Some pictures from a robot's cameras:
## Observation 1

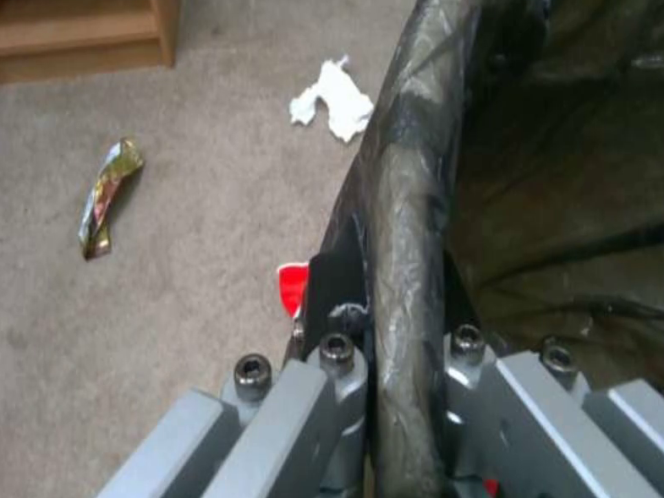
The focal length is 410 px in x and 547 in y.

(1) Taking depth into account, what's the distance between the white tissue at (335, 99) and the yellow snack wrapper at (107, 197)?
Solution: approximately 42.8 cm
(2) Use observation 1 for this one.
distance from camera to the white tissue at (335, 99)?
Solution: approximately 80.5 cm
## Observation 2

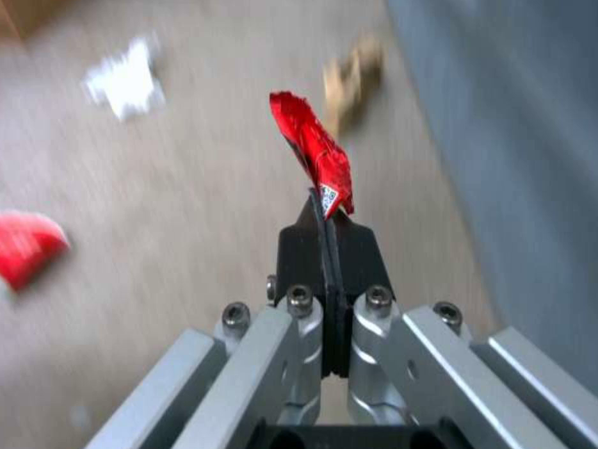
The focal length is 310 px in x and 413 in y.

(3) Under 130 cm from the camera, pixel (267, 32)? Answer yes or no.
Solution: yes
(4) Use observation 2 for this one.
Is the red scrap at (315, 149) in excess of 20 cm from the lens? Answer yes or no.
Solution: no
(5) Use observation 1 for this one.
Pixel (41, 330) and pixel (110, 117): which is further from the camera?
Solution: pixel (110, 117)
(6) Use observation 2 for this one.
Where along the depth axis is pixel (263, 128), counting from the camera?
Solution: approximately 52.2 cm
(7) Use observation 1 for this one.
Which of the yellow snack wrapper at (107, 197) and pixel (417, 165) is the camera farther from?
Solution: the yellow snack wrapper at (107, 197)
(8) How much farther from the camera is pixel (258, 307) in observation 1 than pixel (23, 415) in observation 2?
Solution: 27.8 cm
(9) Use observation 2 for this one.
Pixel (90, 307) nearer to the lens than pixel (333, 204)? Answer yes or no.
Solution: no
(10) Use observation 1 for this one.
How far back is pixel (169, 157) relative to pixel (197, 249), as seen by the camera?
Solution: approximately 11.2 cm
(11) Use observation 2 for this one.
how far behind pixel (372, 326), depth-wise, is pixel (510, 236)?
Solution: approximately 20.4 cm
